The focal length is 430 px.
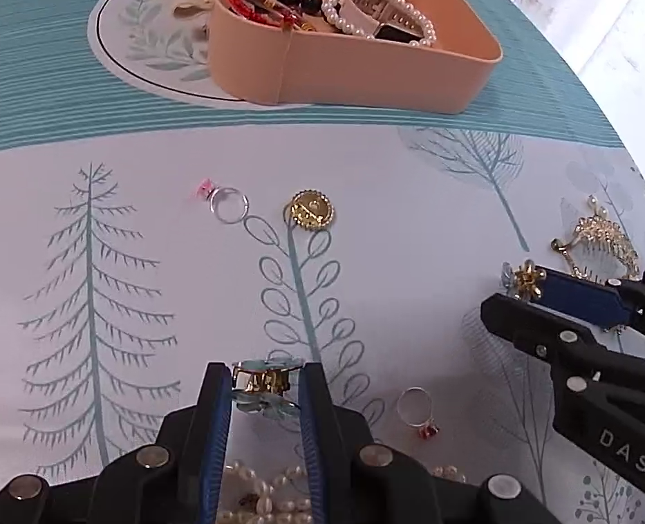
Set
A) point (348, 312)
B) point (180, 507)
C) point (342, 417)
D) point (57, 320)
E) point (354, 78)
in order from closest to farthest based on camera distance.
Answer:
point (180, 507) < point (342, 417) < point (57, 320) < point (348, 312) < point (354, 78)

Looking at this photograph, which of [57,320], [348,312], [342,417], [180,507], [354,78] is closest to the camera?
[180,507]

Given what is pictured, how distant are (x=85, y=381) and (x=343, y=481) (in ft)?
0.363

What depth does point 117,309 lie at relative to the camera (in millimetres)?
150

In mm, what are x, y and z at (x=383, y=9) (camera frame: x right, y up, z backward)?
(49, 181, -267)

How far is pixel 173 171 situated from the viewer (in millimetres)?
183

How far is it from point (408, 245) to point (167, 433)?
0.476 ft

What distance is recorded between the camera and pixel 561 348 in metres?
0.135

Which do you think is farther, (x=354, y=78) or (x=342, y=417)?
(x=354, y=78)

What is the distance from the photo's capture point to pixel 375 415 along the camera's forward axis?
0.159 meters

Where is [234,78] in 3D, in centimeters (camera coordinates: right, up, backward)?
(-4.4, 9.6, -20.4)

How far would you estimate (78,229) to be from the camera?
159 millimetres

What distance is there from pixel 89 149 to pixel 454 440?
0.212 meters

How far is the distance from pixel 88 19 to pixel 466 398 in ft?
1.034

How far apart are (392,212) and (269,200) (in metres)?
0.060

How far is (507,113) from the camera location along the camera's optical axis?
0.275m

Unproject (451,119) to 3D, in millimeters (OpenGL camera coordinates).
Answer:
(83, 89, -251)

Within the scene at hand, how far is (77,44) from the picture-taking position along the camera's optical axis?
8.18 inches

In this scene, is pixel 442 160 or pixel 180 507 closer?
pixel 180 507

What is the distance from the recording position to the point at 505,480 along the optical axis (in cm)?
6.7

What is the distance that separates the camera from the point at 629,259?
0.738 feet

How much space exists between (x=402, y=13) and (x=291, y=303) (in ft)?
0.747
